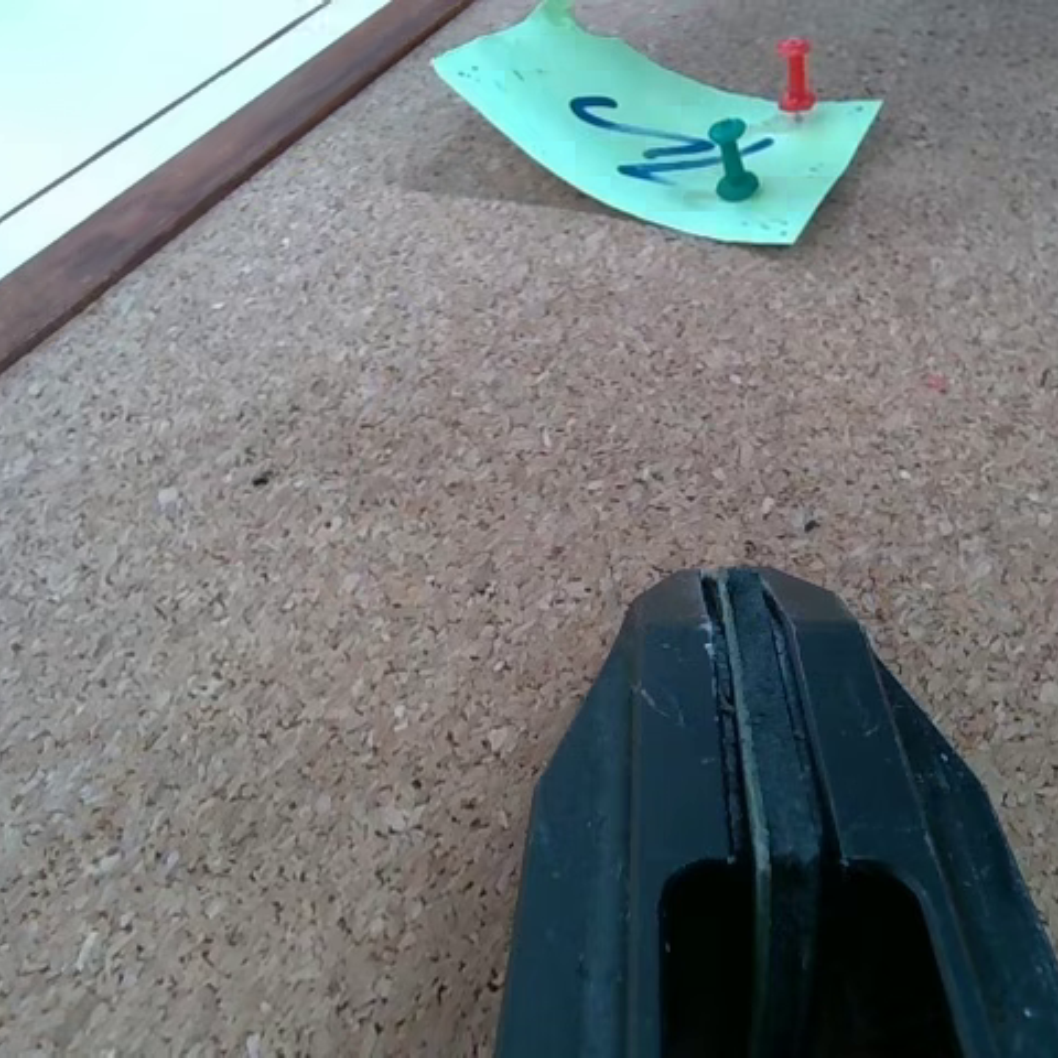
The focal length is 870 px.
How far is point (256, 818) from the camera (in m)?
0.097
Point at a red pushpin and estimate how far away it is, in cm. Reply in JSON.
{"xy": [801, 98], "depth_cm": 18.0}
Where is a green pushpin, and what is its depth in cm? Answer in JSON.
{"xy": [737, 186], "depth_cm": 16.6}
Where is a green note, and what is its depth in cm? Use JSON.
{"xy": [609, 120], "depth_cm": 18.0}
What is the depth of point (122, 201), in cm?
17.4
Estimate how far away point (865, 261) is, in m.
0.153
